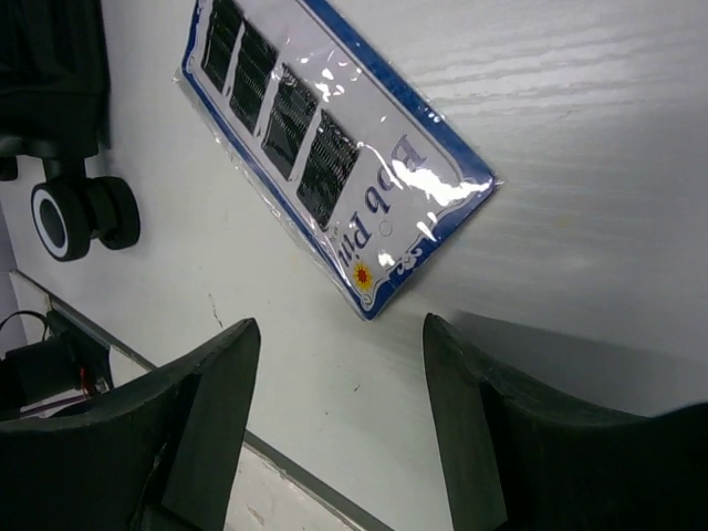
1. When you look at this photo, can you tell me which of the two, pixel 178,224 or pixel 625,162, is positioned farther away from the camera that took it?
pixel 178,224
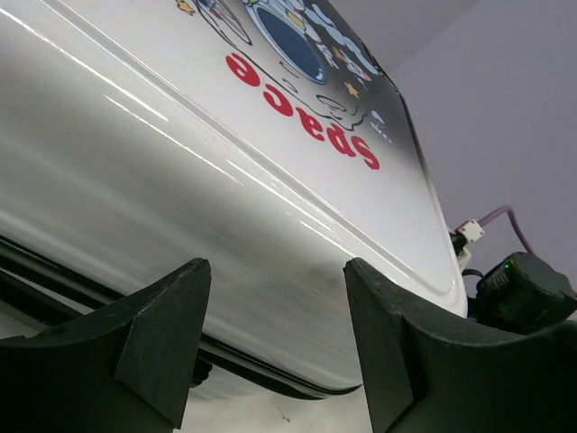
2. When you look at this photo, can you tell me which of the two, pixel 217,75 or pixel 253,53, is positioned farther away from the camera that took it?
pixel 253,53
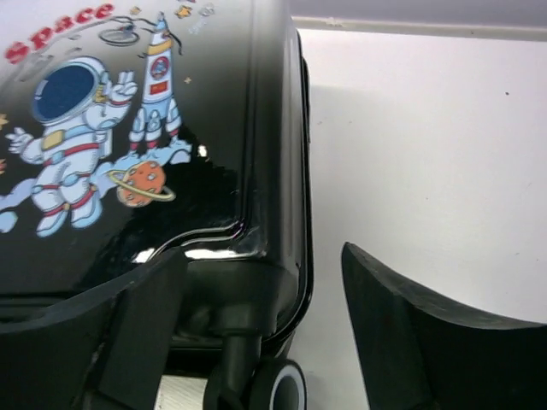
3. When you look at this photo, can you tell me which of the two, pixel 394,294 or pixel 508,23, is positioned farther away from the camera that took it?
pixel 508,23
